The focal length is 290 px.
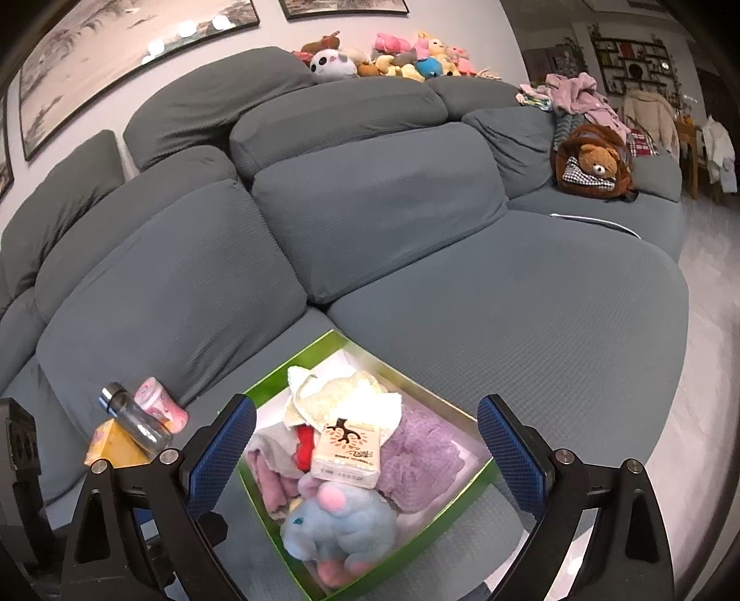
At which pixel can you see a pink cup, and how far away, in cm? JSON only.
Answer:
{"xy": [160, 405], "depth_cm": 39.5}

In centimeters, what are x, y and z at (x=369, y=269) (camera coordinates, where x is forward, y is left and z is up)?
(61.7, -0.6, 10.0)

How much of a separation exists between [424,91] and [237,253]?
0.79m

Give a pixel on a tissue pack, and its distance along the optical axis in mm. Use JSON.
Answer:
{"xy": [347, 456], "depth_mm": 197}

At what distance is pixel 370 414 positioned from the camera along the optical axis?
0.866 ft

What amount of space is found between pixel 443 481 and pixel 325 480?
0.10 m

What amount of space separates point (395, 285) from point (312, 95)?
0.58 m

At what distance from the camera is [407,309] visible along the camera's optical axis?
0.50 metres

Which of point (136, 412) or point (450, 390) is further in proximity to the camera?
point (136, 412)

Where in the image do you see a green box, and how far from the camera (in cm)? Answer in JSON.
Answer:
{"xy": [444, 518], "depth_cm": 16.8}

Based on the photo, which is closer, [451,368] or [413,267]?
[451,368]

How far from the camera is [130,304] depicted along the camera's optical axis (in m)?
0.40

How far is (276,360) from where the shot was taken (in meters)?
0.50

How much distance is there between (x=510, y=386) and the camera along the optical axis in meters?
0.30

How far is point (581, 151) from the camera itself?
0.65 m

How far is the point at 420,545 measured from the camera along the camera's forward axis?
167 millimetres

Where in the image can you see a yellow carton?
[116, 446]

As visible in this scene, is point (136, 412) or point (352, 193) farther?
point (352, 193)

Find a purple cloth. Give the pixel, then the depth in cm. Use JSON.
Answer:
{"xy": [416, 458], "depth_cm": 22.9}

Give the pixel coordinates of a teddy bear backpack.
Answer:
(592, 167)

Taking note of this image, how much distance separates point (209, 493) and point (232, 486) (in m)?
0.32

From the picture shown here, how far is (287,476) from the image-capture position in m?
0.23

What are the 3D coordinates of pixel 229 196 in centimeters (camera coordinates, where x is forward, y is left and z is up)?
(47.6, 26.7, 23.2)
